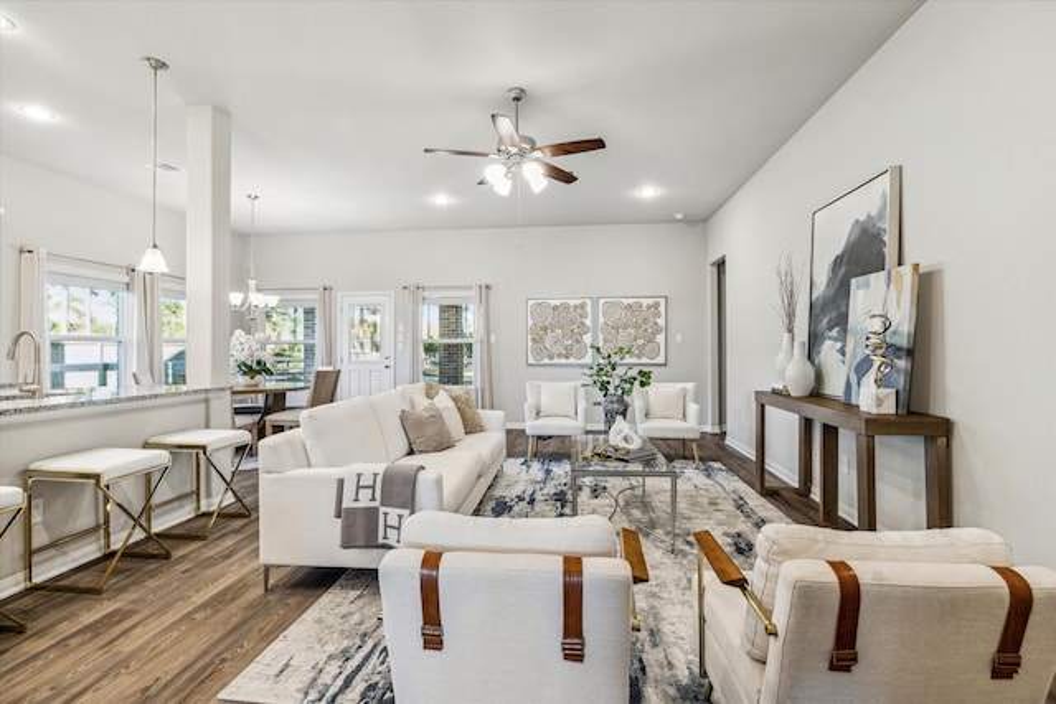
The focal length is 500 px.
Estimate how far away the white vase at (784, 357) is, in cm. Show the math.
Endpoints: (791, 333), (778, 382)
Physical size ≈ 39.6 cm
Apparent size = √((791 - 778)² + (382 - 333)²) = 51 px
Distance from the camera = focal length × physical size / apparent size = 500 × 39.6 / 51 = 388.2 cm
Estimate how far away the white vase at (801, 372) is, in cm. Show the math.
Endpoints: (799, 340), (799, 397)
Physical size ≈ 41.2 cm
Apparent size = 397 - 340 = 57 px
Distance from the camera = focal length × physical size / apparent size = 500 × 41.2 / 57 = 361.4 cm
